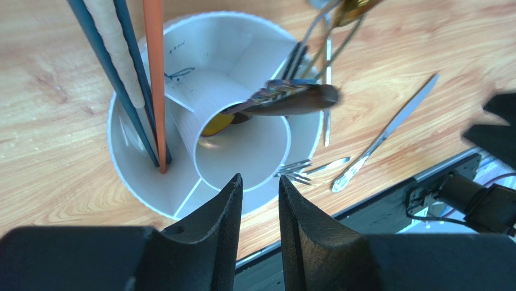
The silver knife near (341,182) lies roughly 27.4 centimeters from the fingertips.
